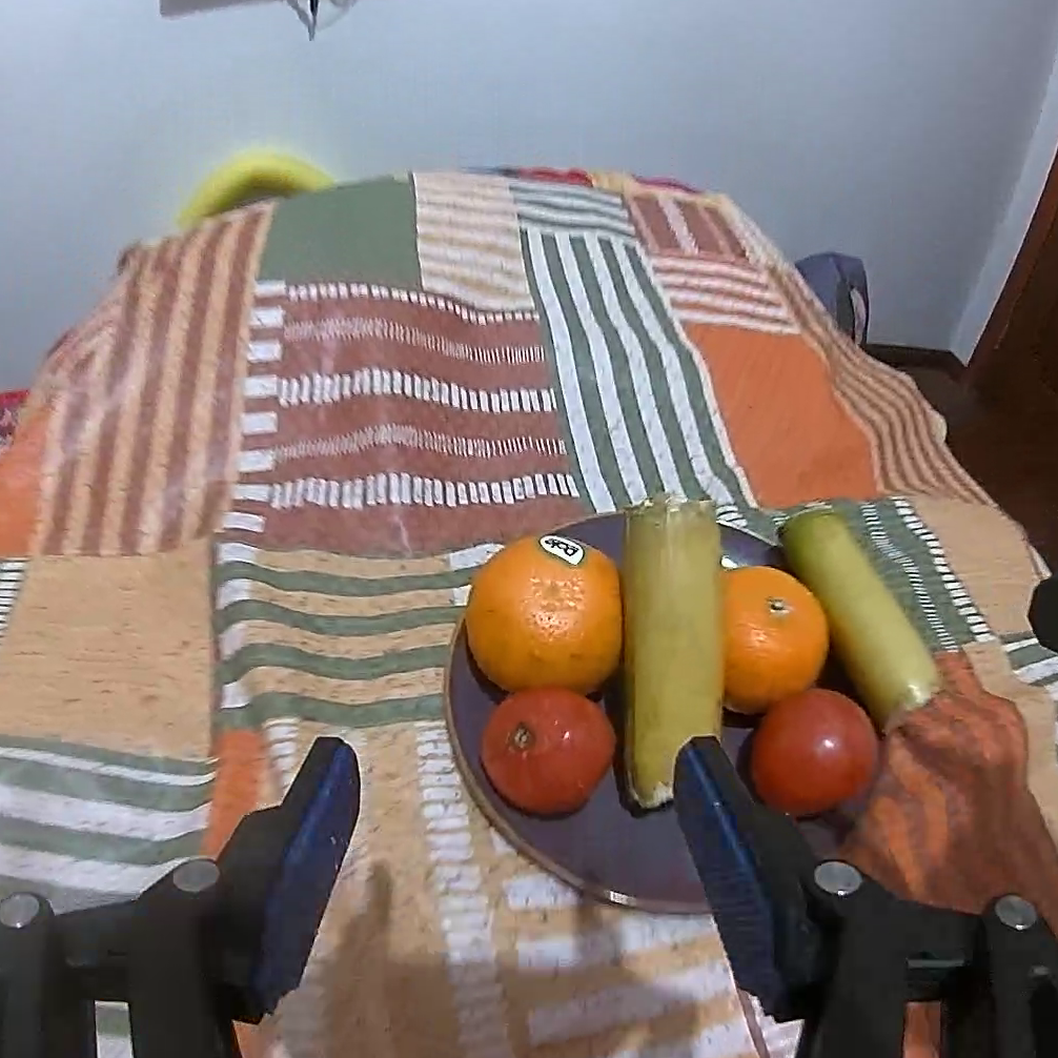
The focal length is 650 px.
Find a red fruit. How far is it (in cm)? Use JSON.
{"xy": [550, 744], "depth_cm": 21.3}
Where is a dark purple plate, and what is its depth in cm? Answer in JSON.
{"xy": [621, 853], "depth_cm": 22.1}
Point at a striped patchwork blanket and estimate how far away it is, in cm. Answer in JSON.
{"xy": [241, 511], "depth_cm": 31.3}
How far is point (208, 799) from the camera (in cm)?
22.4
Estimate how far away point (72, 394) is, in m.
0.308
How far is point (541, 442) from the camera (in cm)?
37.6
